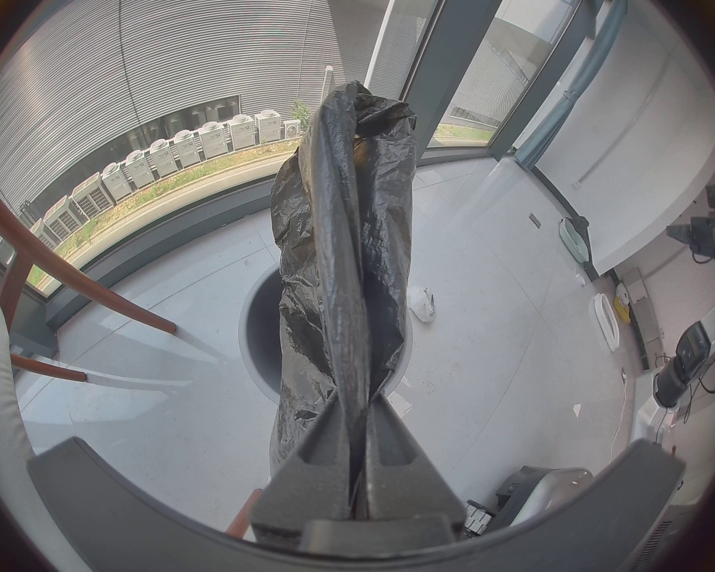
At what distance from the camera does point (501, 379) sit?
543mm

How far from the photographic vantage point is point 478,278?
702mm

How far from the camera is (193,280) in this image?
0.443 meters

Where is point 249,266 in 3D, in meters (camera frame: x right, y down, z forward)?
(-0.286, -0.052, 0.503)

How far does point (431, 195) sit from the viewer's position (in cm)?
86.3

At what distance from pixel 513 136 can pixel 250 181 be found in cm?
215.0

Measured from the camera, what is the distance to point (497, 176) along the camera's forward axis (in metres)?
1.310

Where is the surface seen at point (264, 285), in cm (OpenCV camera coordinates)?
(-11.9, -0.1, 24.8)

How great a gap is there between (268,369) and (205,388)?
0.288 m

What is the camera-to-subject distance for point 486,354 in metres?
0.569

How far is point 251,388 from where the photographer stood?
0.383 meters

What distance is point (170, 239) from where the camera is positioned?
1.419ft

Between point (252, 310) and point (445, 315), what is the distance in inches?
21.12

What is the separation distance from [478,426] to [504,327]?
357mm

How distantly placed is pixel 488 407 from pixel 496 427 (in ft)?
0.246

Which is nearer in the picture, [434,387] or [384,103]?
[384,103]

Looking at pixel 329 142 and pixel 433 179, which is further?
pixel 433 179

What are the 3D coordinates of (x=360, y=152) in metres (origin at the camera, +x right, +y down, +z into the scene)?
(0.002, -0.071, 0.097)

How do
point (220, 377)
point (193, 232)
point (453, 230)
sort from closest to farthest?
point (220, 377) < point (193, 232) < point (453, 230)

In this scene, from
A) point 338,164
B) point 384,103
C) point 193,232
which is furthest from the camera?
point 193,232

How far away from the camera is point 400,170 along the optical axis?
0.094 meters

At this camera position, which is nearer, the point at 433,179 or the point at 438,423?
the point at 438,423

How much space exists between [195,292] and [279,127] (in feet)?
1.706
